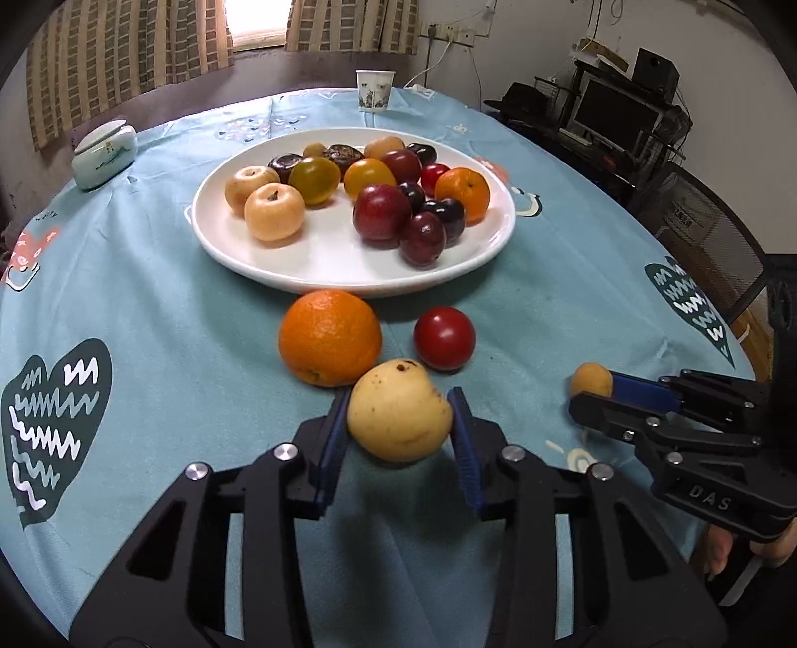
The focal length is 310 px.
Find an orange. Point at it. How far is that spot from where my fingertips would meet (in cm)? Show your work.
Where the fingertips would meet: pixel (397, 396), depth ~ 13.1 cm
Orange: pixel (330, 334), depth ~ 12.0 cm
Ahead = object depth - fingertip depth = 12.0 - 13.1 = -1.1 cm
Right of the fingertips ~ -2.7 cm
Down from the fingertips ~ -2.8 cm
Straight-line distance = sqrt(ahead**2 + right**2 + down**2) = sqrt((-1.1)**2 + (-2.7)**2 + (-2.8)**2) = 4.0 cm
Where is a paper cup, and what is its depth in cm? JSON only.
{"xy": [374, 84], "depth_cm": 42.5}
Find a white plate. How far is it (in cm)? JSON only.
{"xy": [328, 257], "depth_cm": 19.3}
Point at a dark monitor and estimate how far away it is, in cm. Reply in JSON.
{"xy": [612, 115], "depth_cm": 91.0}
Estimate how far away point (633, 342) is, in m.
0.18
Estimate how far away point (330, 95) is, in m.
0.52
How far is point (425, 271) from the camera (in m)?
0.19
